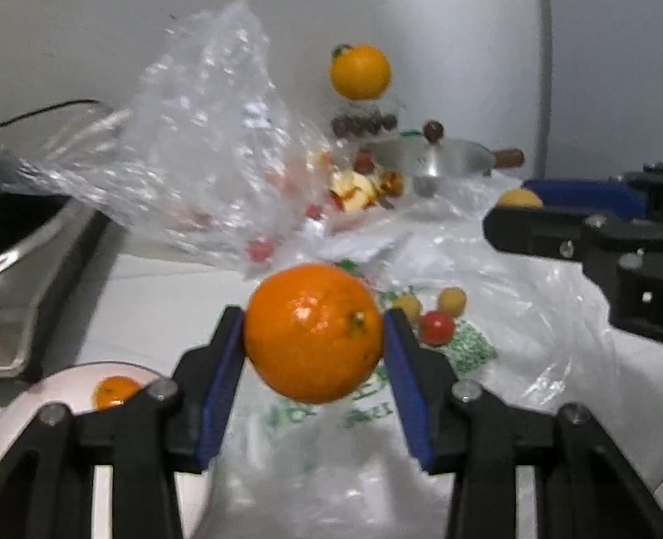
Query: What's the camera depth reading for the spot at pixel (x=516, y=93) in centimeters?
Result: 77.0
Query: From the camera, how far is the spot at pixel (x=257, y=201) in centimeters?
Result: 37.2
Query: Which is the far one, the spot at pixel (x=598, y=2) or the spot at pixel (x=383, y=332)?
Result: spot at pixel (x=598, y=2)
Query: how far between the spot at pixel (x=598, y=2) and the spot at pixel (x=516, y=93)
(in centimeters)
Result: 39.0
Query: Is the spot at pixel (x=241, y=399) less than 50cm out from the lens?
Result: yes
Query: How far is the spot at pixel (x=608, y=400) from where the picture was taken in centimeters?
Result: 20.8
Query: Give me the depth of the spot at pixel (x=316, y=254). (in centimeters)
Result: 31.8
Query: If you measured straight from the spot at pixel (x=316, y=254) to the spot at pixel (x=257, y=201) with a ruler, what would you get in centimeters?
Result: 9.8
